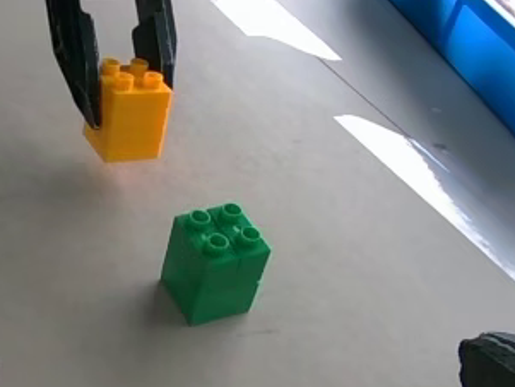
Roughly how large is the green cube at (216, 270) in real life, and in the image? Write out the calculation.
Physical size ≈ 4.6 cm
Opposite edges: (201, 210), (228, 316)
Size in the image = sqrt((228 - 201)^2 + (316 - 210)^2) = 109 px
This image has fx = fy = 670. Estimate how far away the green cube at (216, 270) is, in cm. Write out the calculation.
Depth = focal length * physical size / size in the image = 670 * 4.6 / 109 = 28.3 cm
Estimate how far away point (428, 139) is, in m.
0.409
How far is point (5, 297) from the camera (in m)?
0.276
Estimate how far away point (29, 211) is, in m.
0.313
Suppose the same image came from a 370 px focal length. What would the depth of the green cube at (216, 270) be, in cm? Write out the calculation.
Depth = focal length * physical size / size in the image = 370 * 4.6 / 109 = 15.6 cm
